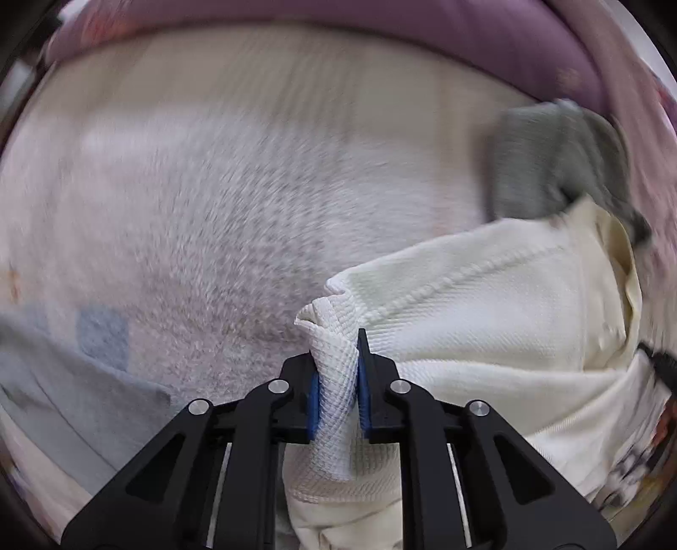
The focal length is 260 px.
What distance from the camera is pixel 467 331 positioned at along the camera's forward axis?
115 millimetres

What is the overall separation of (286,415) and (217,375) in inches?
2.54

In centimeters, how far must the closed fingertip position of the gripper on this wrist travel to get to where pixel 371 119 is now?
12.7

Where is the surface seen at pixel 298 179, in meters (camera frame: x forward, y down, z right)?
(0.124, -0.048, -0.020)

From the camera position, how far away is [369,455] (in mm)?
86

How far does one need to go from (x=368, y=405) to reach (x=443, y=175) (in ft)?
0.411

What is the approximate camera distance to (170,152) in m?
0.120

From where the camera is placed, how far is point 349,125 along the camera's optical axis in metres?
0.130

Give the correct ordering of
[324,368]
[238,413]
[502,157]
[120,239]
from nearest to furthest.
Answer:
[238,413] → [324,368] → [120,239] → [502,157]

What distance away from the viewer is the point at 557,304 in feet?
0.386

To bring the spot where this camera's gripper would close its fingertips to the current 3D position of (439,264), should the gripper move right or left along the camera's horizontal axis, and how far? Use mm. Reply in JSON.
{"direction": "right", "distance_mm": 51}

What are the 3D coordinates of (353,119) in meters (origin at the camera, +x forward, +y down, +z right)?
(0.130, -0.090, 0.009)

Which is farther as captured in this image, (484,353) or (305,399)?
(484,353)

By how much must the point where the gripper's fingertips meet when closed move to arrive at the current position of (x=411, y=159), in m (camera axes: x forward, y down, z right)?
(0.001, -0.099, 0.041)

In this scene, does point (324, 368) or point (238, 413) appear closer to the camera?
point (238, 413)

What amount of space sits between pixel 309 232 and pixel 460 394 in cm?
11.0

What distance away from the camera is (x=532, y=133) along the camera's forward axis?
12.9 cm

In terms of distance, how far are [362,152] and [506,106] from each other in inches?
5.75

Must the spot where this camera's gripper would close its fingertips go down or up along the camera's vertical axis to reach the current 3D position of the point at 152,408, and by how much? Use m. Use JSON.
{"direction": "down", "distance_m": 0.044}

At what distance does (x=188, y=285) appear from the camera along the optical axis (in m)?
0.114

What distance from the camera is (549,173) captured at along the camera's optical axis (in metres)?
0.130

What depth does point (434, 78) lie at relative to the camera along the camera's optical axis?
142 mm

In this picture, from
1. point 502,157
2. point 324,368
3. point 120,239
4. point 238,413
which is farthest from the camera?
point 502,157

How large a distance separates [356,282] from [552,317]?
0.411 feet

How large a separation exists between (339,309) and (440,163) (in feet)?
0.335

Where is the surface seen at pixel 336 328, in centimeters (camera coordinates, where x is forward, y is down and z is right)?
(10.3, 2.2, -0.1)

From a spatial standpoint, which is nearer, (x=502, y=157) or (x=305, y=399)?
(x=305, y=399)
